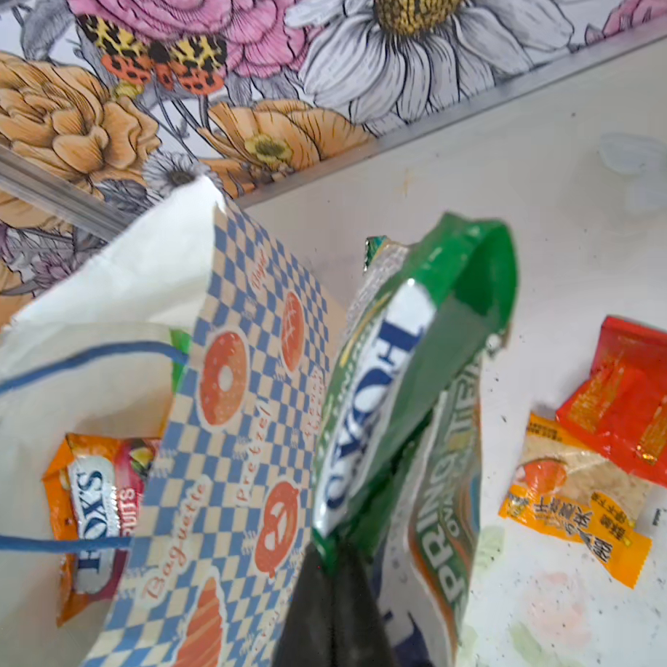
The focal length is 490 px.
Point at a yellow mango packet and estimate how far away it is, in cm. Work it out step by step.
Position in the image: (574, 498)
Edge pixels: (561, 538), (605, 458)
Size in the image = sqrt((605 - 561)**2 + (538 - 458)**2) = 91 px
Physical size ~ 5.9 cm
Depth = focal length * physical size / size in the image = 490 * 5.9 / 91 = 31.8 cm
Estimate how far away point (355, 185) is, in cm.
59.8
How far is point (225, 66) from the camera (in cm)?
54.9
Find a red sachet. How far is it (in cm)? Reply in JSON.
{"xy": [643, 404], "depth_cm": 31.9}
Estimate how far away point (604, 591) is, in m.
0.324
